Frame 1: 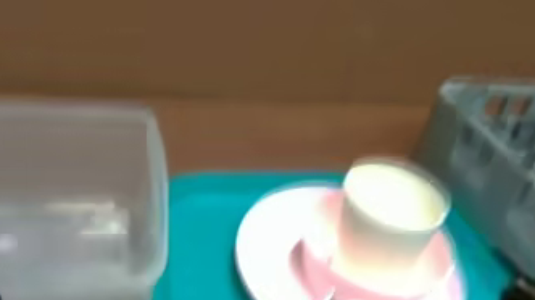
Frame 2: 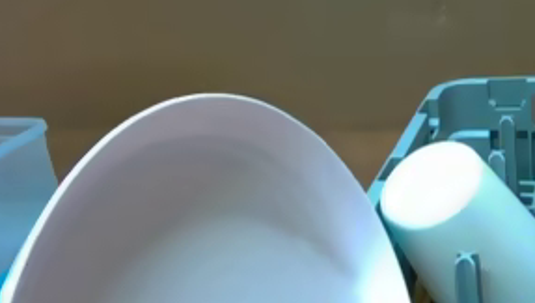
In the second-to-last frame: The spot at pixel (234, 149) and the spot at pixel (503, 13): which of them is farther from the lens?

spot at pixel (503, 13)

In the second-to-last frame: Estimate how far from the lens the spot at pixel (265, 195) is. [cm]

51.8

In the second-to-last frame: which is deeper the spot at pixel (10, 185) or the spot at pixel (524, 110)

spot at pixel (524, 110)

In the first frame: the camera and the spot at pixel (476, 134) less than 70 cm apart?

yes

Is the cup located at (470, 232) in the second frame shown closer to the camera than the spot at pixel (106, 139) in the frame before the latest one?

yes

